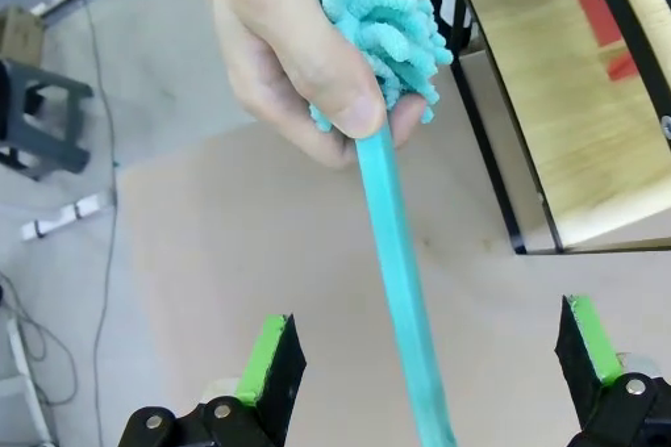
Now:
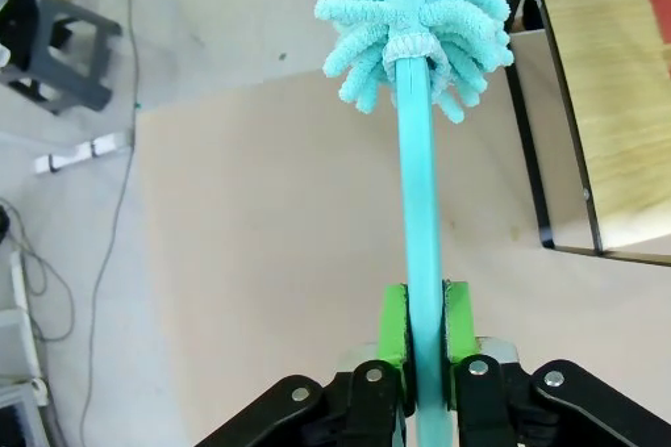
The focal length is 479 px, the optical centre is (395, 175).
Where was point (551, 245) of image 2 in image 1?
[523, 250]
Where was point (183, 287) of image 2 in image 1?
[180, 333]
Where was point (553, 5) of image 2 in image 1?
[489, 27]
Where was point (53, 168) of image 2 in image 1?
[40, 234]
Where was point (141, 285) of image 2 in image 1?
[139, 341]
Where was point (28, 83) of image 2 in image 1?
[7, 152]
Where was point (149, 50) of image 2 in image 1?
[121, 109]
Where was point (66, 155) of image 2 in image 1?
[51, 220]
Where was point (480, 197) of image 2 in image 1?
[450, 215]
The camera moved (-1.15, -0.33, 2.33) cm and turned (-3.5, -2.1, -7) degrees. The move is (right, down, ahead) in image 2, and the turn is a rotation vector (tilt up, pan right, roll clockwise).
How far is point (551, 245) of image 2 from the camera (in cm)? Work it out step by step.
Match in image 1: (523, 250)
Lens distortion: too large to triangulate
Estimated depth ~ 42.2 cm
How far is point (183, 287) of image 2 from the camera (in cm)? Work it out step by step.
Match in image 1: (180, 333)
Lens distortion: too large to triangulate
Estimated depth ~ 45.3 cm
